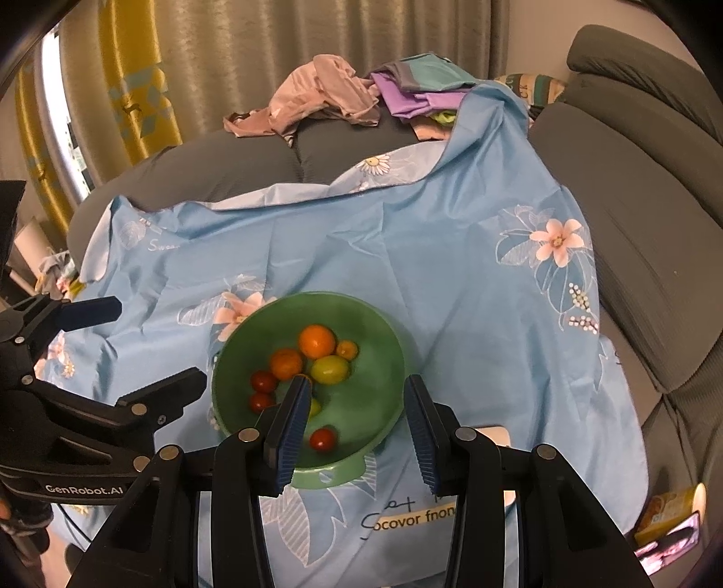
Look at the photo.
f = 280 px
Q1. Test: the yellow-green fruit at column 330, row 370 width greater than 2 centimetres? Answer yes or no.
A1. yes

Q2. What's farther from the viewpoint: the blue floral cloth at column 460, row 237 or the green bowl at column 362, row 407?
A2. the blue floral cloth

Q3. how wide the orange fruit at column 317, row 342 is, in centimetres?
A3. 4.6 centimetres

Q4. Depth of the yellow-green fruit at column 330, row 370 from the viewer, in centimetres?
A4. 31.5 centimetres

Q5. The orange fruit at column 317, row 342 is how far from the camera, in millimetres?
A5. 334 millimetres

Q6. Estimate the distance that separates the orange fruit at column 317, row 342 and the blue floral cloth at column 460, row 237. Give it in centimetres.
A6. 36.0 centimetres

